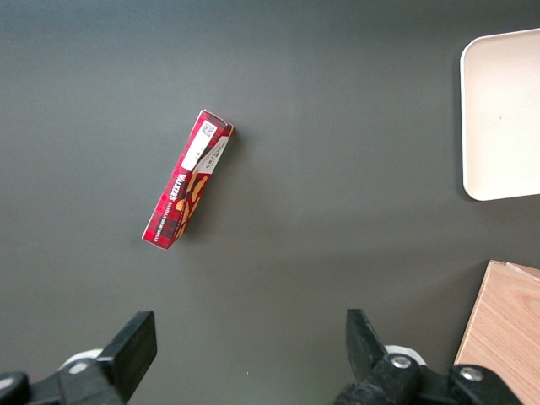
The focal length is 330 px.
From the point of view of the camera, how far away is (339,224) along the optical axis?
0.575 meters

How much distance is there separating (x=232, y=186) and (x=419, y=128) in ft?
1.088

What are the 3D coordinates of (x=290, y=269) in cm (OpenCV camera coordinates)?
(3.3, 11.3, 59.0)

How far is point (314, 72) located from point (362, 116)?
109mm

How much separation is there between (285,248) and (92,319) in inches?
15.06

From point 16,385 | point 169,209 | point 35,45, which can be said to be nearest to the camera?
point 16,385

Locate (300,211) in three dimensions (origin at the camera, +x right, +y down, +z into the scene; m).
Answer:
(0.050, 0.008, 0.573)

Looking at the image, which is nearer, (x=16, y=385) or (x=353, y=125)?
(x=16, y=385)

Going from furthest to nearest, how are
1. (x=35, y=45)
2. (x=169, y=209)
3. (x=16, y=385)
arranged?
(x=35, y=45), (x=169, y=209), (x=16, y=385)

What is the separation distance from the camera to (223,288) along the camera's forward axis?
0.596m

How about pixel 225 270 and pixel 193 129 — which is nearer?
pixel 193 129

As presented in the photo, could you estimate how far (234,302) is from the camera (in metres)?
0.600

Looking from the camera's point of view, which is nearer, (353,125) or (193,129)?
(193,129)

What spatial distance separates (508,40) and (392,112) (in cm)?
20.8

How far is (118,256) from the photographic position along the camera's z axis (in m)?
0.584

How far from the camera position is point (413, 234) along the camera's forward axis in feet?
1.895

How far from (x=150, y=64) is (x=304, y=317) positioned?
0.513 meters

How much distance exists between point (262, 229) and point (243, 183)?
0.286 feet

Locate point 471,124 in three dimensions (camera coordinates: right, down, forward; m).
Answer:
(0.334, -0.139, 0.546)

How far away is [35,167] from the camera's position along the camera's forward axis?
1.837 feet

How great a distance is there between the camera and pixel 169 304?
60.0 centimetres

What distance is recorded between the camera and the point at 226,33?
1.718ft

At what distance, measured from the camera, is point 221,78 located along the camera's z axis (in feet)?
1.757
